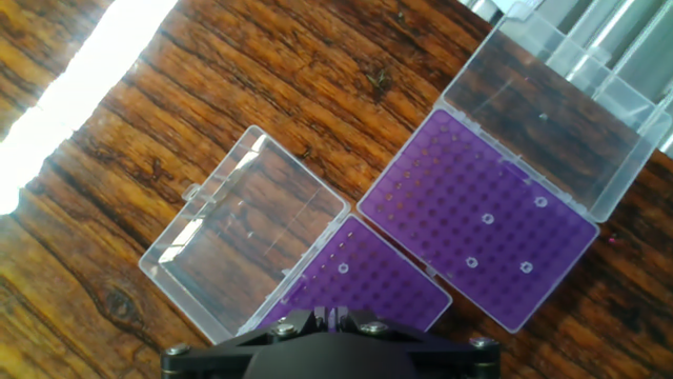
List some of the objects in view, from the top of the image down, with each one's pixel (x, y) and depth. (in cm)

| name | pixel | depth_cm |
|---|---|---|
| purple pipette tip box | [449, 197] | 28.8 |
| clear plastic tray | [263, 238] | 33.8 |
| purple pipette tip box | [357, 268] | 29.4 |

